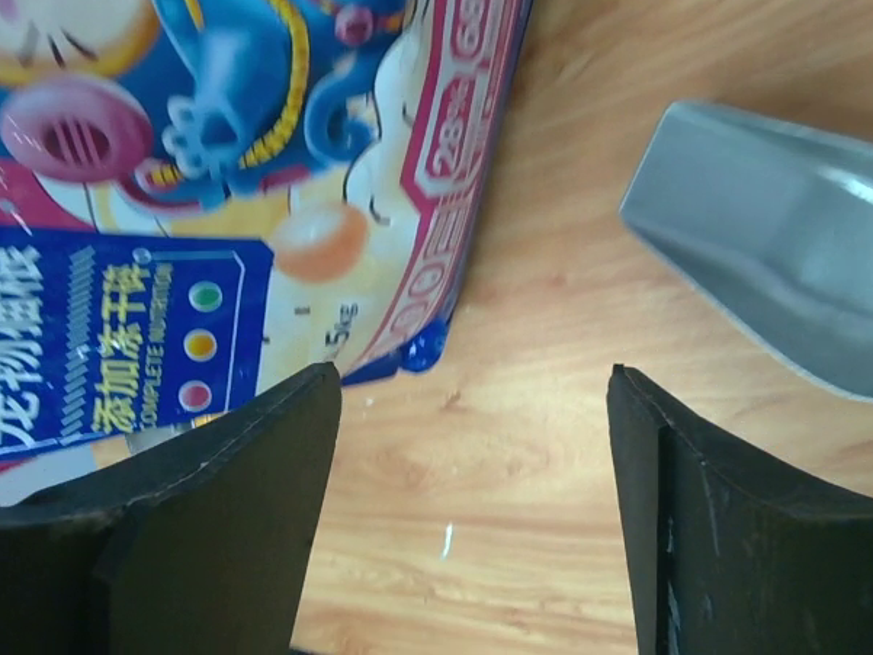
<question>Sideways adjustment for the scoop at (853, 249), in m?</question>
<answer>0.145 metres right, roughly.</answer>
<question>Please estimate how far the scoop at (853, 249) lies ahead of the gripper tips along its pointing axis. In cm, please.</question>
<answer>The scoop at (853, 249) is 8.7 centimetres ahead.</answer>
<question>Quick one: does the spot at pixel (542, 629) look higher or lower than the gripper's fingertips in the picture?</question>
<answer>The spot at pixel (542, 629) is lower in the picture.</answer>
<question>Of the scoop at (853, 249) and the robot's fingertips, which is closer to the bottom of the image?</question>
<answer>The robot's fingertips are nearer the bottom of the image than the scoop at (853, 249).</answer>
